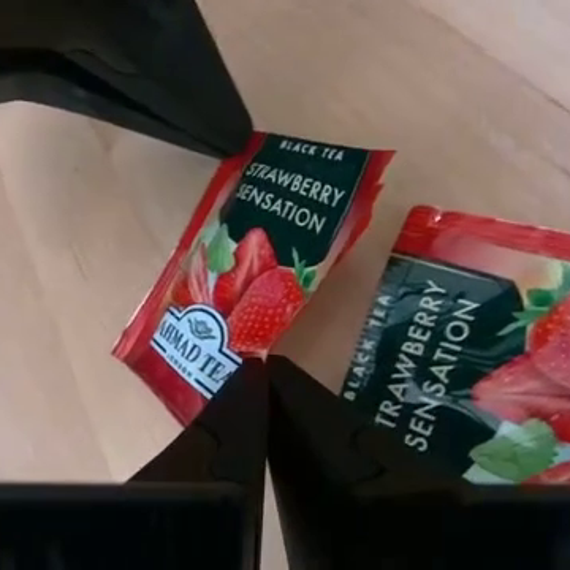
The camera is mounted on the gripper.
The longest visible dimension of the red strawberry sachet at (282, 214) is 3 inches.
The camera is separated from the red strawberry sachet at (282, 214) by 5 inches.
